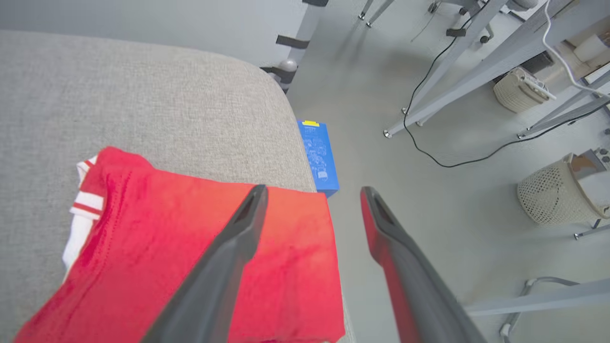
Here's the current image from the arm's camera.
(1) I'm checking: the garment at pixel <157, 238> further than 30 cm from the camera? True or false?
Solution: false
(2) Looking from the camera, how much further away is the spot at pixel <206, 66> than the spot at pixel <214, 283>? Roughly is fine.
Solution: roughly 24 cm
(3) Does the gap between the lens and the spot at pixel <537, 325> exceed 40 cm? True or false?
Solution: true
(4) In terms of distance from the camera, does the spot at pixel <291, 57> exceed the spot at pixel <81, 109>? True or false?
Solution: true
(5) Work out how far the spot at pixel <206, 66> is from the garment at pixel <157, 238>. Roughly is fine.
Solution: roughly 23 cm
(6) 10 cm — is the spot at pixel <209, 280> closer than that to the camera? True or false?
Solution: true
(7) So how far away from us is the spot at pixel <146, 17> in this picture? Roughly is fine.
Solution: roughly 38 cm
